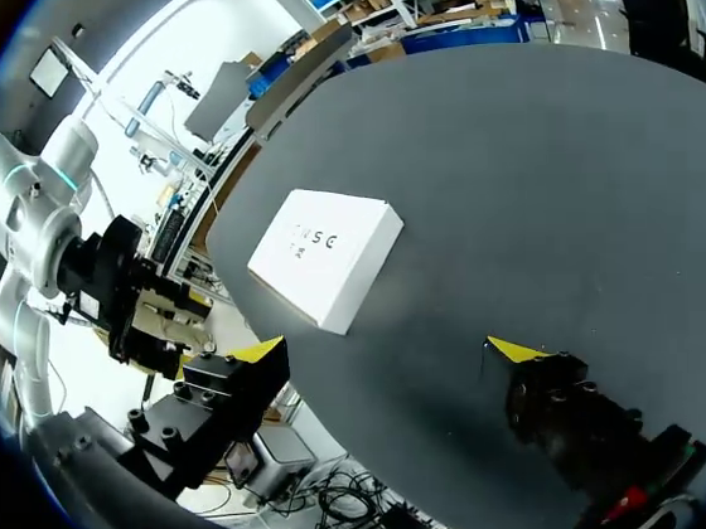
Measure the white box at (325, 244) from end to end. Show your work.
Real span ≈ 13.3 cm
Edge pixels: (292, 305), (351, 197)
Apparent span = √((351 − 292)² + (305 − 197)²) = 123 px
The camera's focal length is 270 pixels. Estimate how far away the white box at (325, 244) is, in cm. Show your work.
Distance from the camera = focal length × real span / apparent span = 270 × 13.3 / 123 = 29.2 cm
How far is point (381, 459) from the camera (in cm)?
17.9
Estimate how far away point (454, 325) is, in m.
0.21
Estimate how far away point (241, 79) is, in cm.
229.6
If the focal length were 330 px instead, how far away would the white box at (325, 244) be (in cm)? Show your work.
Distance from the camera = focal length × real span / apparent span = 330 × 13.3 / 123 = 35.7 cm
